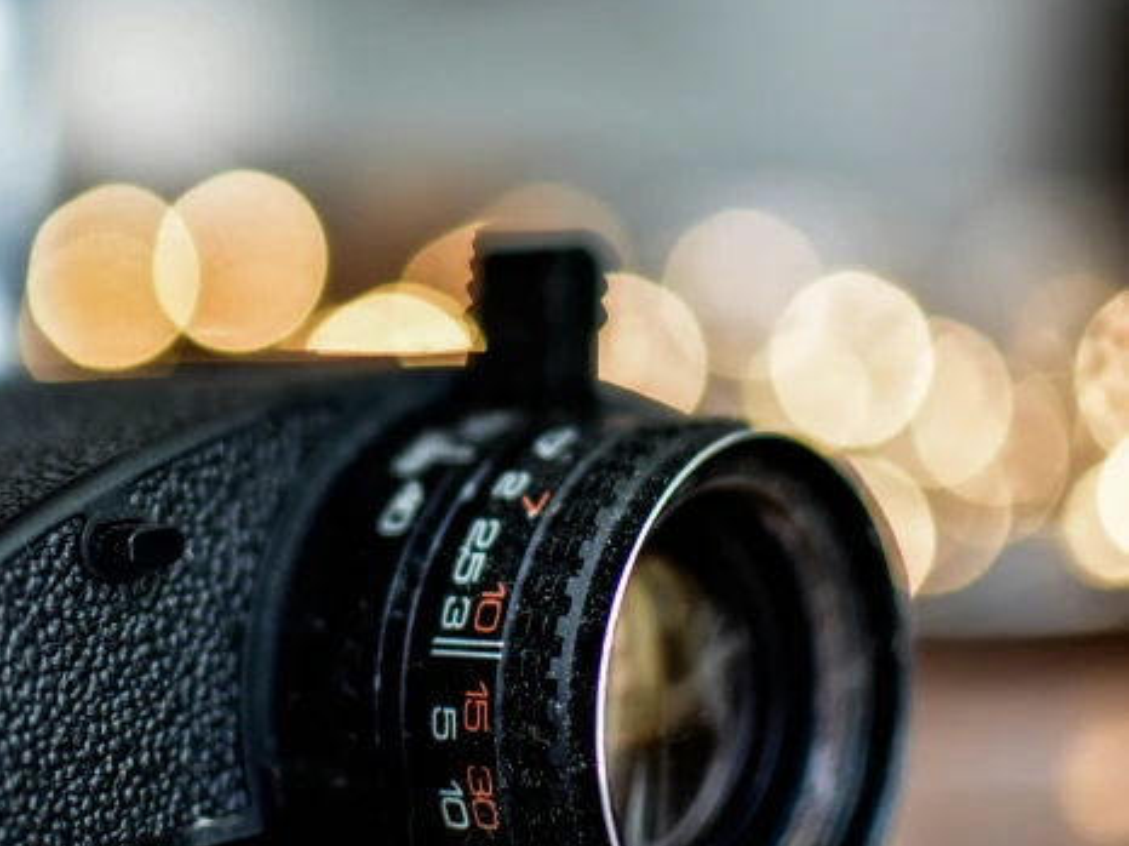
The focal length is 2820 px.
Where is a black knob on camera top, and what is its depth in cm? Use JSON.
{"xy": [539, 321], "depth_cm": 28.9}
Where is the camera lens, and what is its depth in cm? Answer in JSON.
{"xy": [594, 692], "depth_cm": 25.0}
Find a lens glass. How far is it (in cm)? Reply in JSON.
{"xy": [701, 704], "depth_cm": 28.8}
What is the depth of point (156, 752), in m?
0.26
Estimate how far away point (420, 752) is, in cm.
26.2
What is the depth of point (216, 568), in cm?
27.0
